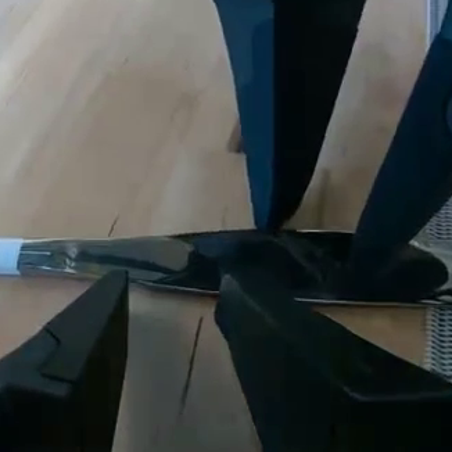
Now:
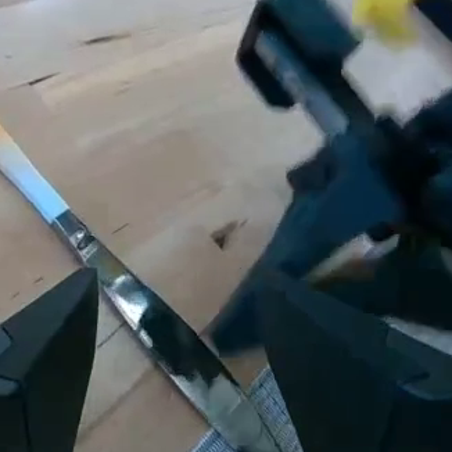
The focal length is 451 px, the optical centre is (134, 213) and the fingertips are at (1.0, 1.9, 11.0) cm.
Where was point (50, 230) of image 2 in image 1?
[24, 279]
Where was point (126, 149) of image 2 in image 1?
[61, 140]
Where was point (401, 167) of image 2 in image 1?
out of view
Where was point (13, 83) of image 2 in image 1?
out of view
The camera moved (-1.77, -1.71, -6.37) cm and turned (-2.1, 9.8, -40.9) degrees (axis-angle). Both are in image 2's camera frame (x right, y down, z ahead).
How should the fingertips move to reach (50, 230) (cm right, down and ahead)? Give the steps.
In image 1: (24, 279)
Lens distortion: small
Without the rotation = (24, 279) rotated by (2.1, -9.8, 40.9) degrees = (-68, 146)
Shift in x = -68 - 50 = -118 px
Pixels from centre = -68 - 134 = -202 px
Depth = (focal length · move right - pixels from centre · move ahead) / shift = (451 · (-1.77) - (-202) · (-6.37)) / (-118) = (-798.27 - 1286.74) / (-118) = -2085.01 / (-118) = 17.7 cm
Right of the camera = (x - centre x) · depth / focal length = (50 - 134) · 17.7 / 451 = -3.3 cm
Down from the camera = (y - centre y) · depth / focal length = (230 - 213) · 17.7 / 451 = 0.7 cm
From the fingertips = (right, down, depth) - fingertips = (-3.3, 0.7, 17.7) - (1.0, 1.9, 11.0) = (-4.3, -1.2, 6.7) cm
Is that point where the fingertips would close? no
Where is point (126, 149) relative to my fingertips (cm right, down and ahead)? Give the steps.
In image 1: (61, 140)
Lens distortion: small
Without the rotation = (61, 140) rotated by (2.1, -9.8, 40.9) degrees = (60, 63)
Shift in y = 63 - 149 = -86 px
Pixels from centre = 63 - 213 = -150 px
Depth = (focal length · move down - pixels from centre · move ahead) / shift = (451 · (-1.71) - (-150) · (-6.37)) / (-86) = (-771.21 - 955.5) / (-86) = -1726.71 / (-86) = 20.1 cm
Right of the camera = (x - centre x) · depth / focal length = (126 - 134) · 20.1 / 451 = -0.4 cm
Down from the camera = (y - centre y) · depth / focal length = (149 - 213) · 20.1 / 451 = -2.9 cm
From the fingertips = (right, down, depth) - fingertips = (-0.4, -2.9, 20.1) - (1.0, 1.9, 11.0) = (-1.4, -4.8, 9.1) cm
Is that point where the fingertips would close? no
